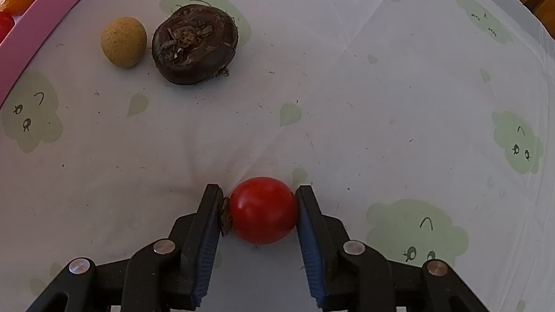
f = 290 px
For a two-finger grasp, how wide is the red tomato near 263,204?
~26 mm
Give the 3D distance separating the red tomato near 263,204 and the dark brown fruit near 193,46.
~78 mm
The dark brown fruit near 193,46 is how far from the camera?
~129 mm
